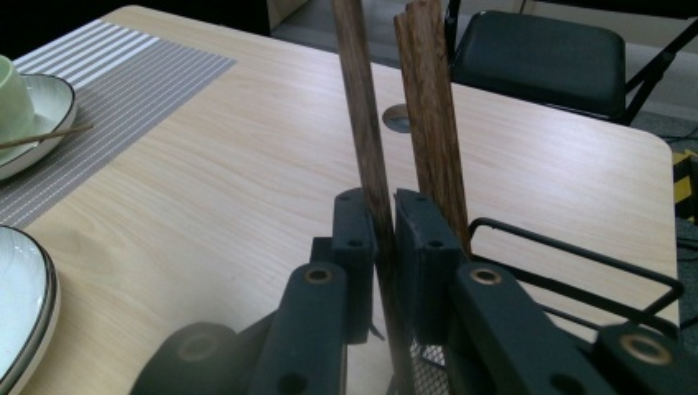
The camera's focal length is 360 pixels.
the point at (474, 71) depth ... 830 millimetres
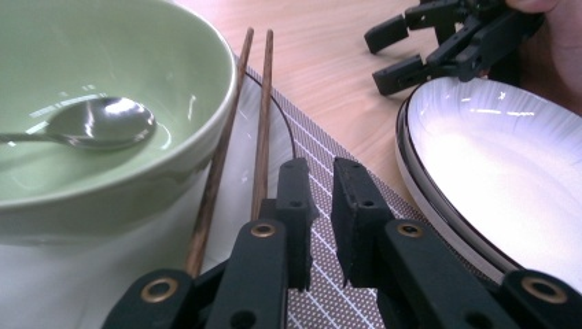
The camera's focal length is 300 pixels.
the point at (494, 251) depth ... 127 millimetres
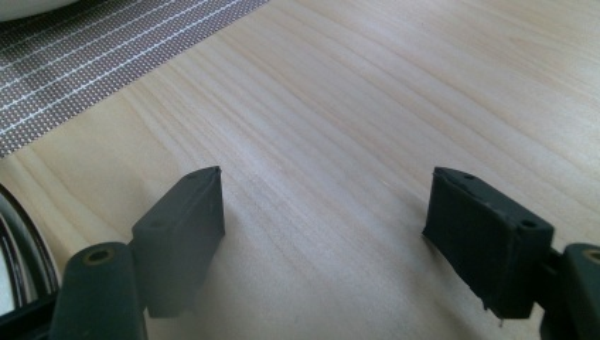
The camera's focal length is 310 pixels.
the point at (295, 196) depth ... 112 millimetres
